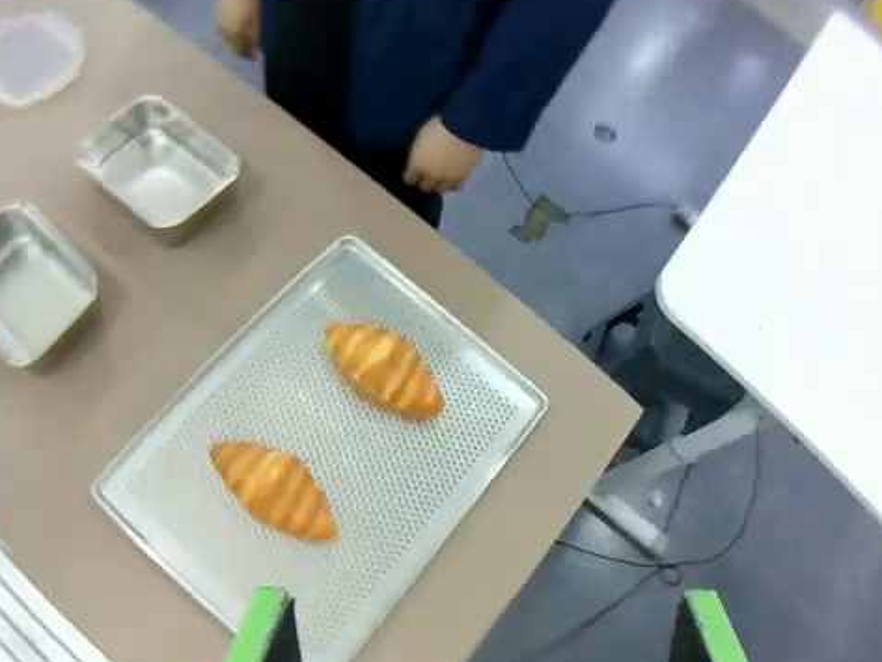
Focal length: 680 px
(1) If a slot were just wide enough for the tray at (x=401, y=482) to pass through, could the golden croissant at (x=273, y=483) pass through it too?
[a] no
[b] yes
Solution: b
(2) If a short strip of tape had to go all the way around its width, which is it less likely to reach around, the golden croissant or the tray at (x=401, y=482)?
[a] the tray
[b] the golden croissant
Solution: a
